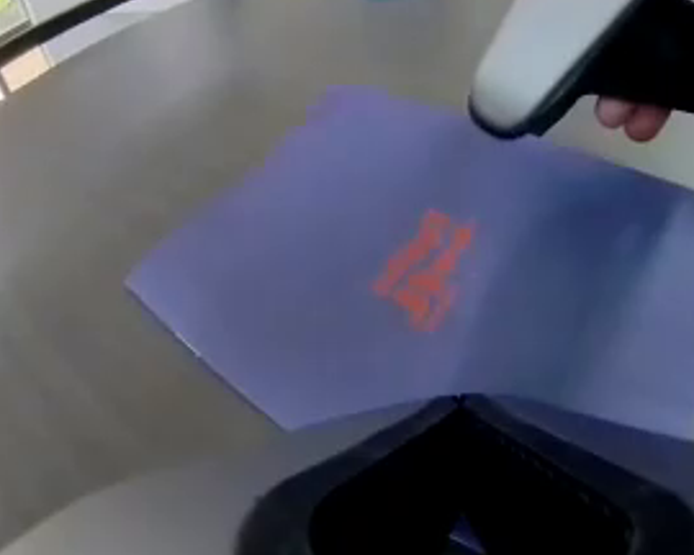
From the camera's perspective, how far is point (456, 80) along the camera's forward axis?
0.792 feet

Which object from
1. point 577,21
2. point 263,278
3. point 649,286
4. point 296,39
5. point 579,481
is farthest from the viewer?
point 296,39

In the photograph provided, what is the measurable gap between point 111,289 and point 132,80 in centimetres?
26.1

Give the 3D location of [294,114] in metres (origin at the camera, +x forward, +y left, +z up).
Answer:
(0.243, 0.038, 0.104)

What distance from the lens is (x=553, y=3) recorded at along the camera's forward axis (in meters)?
0.084

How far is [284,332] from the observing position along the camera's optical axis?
0.144 meters

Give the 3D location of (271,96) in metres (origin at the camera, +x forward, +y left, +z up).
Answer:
(0.265, 0.059, 0.127)

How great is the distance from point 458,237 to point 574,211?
5.4cm

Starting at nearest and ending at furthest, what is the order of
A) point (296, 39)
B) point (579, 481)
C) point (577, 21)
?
point (579, 481), point (577, 21), point (296, 39)

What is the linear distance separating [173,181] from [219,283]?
0.302ft

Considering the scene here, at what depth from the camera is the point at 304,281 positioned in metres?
0.156

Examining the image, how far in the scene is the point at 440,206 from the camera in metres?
0.162

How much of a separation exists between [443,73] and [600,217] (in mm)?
173

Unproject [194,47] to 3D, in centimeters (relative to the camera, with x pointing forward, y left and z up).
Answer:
(36.6, 17.1, 22.8)

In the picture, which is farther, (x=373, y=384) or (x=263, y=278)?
(x=263, y=278)

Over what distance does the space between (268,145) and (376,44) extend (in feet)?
0.521

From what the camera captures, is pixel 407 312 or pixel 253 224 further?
pixel 253 224

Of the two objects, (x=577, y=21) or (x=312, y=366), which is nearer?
(x=577, y=21)

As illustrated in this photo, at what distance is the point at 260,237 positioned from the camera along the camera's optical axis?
0.574 feet

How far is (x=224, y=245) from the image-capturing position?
0.177m

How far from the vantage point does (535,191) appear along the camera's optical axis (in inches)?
6.10

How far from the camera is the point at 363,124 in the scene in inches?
8.28

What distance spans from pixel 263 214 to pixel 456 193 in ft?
0.293
